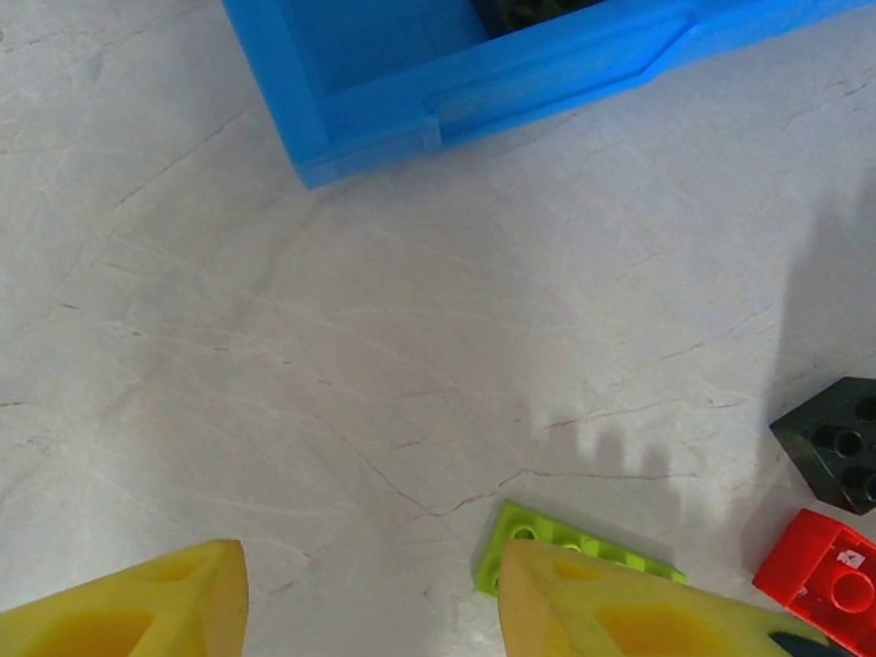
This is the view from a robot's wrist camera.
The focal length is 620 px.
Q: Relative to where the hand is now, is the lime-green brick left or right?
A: In this image, the lime-green brick sits on the gripper's right.
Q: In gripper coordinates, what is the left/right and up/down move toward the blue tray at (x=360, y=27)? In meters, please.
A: To line the gripper up with the blue tray at (x=360, y=27) in its own frame, it should move 0.003 m to the left and 0.076 m up.
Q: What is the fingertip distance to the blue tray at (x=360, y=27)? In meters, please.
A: From the fingertips, the distance to the blue tray comes to 0.192 m.
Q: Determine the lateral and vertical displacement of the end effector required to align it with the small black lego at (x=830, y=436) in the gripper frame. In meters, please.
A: Aligning the claw with the small black lego at (x=830, y=436) in the end effector's frame takes 0.144 m to the right and 0.039 m down.
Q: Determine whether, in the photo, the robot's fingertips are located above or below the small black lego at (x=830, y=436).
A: The robot's fingertips appear below the small black lego at (x=830, y=436) in the photo.
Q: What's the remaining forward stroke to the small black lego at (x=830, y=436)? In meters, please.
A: Moving straight along its axis, the tool tip reaches the level of the small black lego at (x=830, y=436) after 0.091 m.
